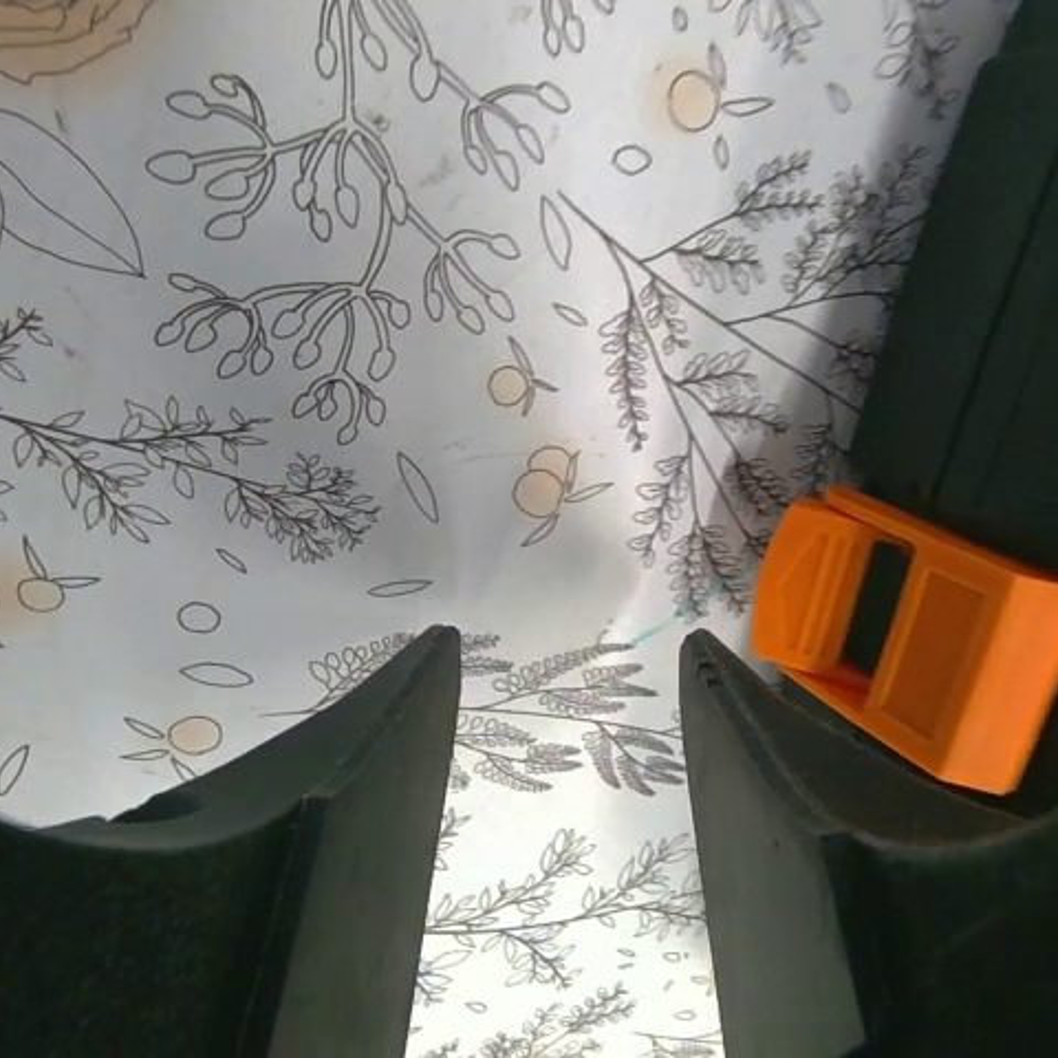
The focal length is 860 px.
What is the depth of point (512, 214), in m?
0.134
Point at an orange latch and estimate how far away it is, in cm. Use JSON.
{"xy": [957, 695], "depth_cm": 13.2}
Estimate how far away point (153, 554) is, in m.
0.134
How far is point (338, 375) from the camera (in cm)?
13.4
